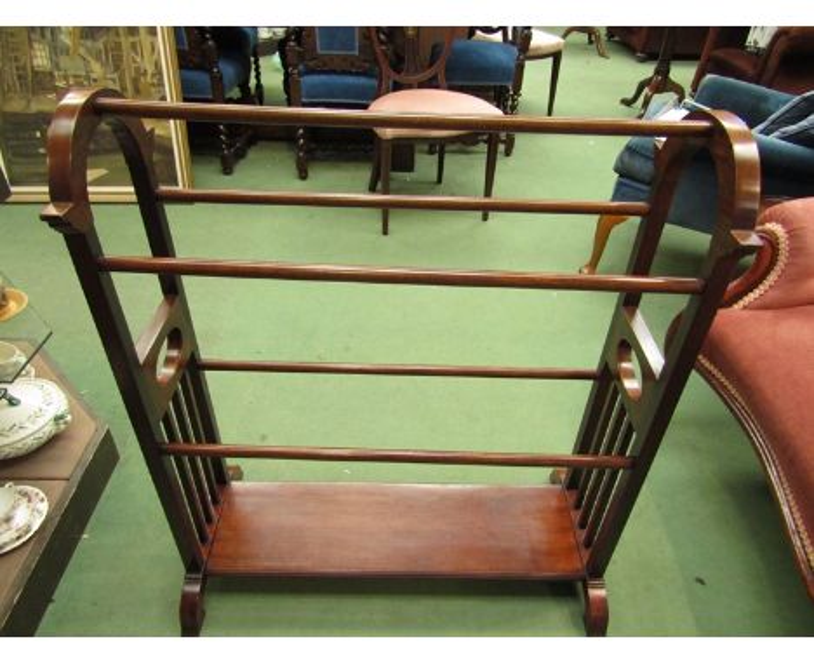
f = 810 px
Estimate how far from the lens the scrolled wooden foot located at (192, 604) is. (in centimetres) Somewhere near 131.8cm.
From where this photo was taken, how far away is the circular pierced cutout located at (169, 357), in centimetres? 121.4cm from the camera.
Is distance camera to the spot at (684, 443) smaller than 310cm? yes
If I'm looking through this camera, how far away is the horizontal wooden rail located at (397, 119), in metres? Somewhere near 0.944m.
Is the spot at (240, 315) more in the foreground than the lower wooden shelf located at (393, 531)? no
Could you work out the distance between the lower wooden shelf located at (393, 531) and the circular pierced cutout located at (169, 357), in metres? Somewhere around 0.487m.
